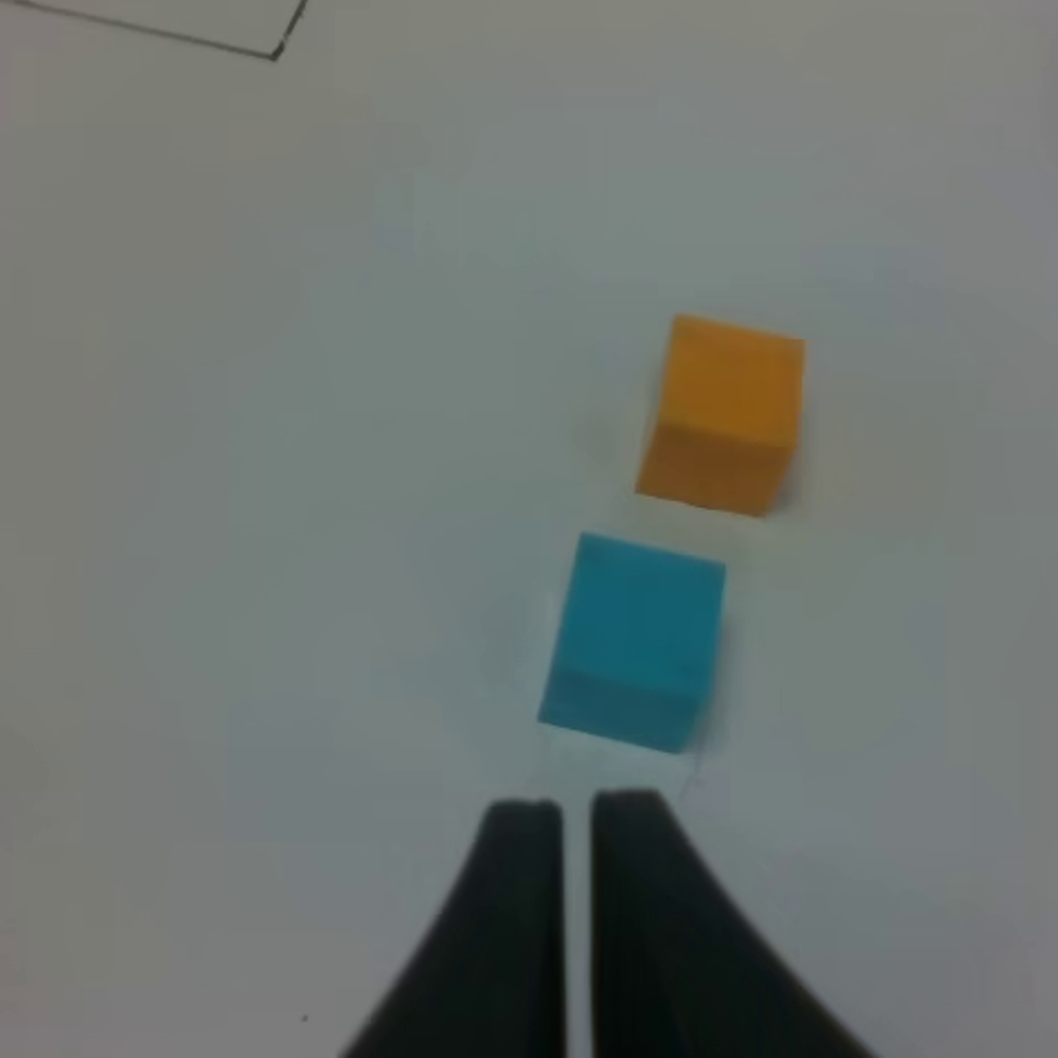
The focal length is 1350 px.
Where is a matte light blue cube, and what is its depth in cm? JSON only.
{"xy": [632, 636], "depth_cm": 34.7}
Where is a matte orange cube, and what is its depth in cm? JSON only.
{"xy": [722, 414], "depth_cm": 38.4}
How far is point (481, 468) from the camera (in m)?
0.41
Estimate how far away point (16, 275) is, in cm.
43.9
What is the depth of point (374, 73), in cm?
51.2
